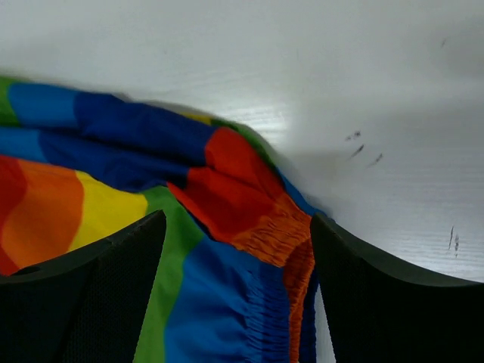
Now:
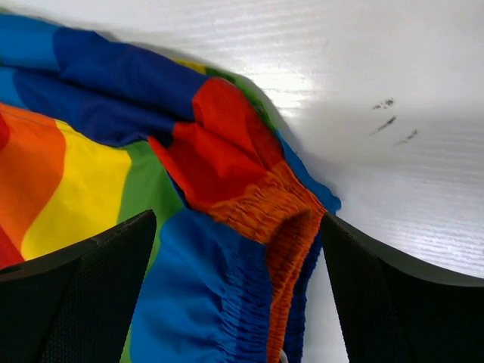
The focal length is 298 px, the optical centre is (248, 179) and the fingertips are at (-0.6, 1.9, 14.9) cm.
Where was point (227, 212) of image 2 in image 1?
[247, 241]
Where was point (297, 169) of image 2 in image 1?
[297, 198]
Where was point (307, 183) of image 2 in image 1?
[306, 209]
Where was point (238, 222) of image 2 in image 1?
[257, 250]
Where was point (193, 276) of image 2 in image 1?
[218, 300]
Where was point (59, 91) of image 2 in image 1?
[80, 147]
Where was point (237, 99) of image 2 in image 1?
[241, 144]
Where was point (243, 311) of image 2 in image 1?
[265, 325]
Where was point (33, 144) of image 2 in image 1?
[51, 193]
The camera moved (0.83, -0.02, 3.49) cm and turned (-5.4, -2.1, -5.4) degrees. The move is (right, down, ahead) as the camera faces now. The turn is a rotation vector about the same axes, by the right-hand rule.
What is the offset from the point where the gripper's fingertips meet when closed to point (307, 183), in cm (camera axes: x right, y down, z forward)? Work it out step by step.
Same point in image 1: (306, 209)
Lens distortion: small
Corrected for the turn = (306, 209) rotated by (5.4, 2.1, 5.4) degrees = (315, 187)
Disparity in x = 315 - 307 = 8 px, too small to triangulate
Depth ≈ 17.7 cm
Right of the camera = (x - centre x) · depth / focal length = (307 - 248) · 17.7 / 298 = 3.5 cm
Down from the camera = (y - centre y) · depth / focal length = (183 - 179) · 17.7 / 298 = 0.2 cm
Offset = (right, down, depth) - fingertips = (3.5, 0.2, 17.7) - (-0.6, 1.9, 14.9) = (4.1, -1.7, 2.8) cm
Between the fingers? no
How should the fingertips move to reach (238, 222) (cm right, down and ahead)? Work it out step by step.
Same point in image 1: (257, 250)
Lens distortion: too large to triangulate
Depth ≈ 15.3 cm
Right of the camera = (x - centre x) · depth / focal length = (238 - 248) · 15.3 / 298 = -0.5 cm
Down from the camera = (y - centre y) · depth / focal length = (222 - 179) · 15.3 / 298 = 2.2 cm
Offset = (right, down, depth) - fingertips = (-0.5, 2.2, 15.3) - (-0.6, 1.9, 14.9) = (0.1, 0.3, 0.4) cm
Between the fingers? yes
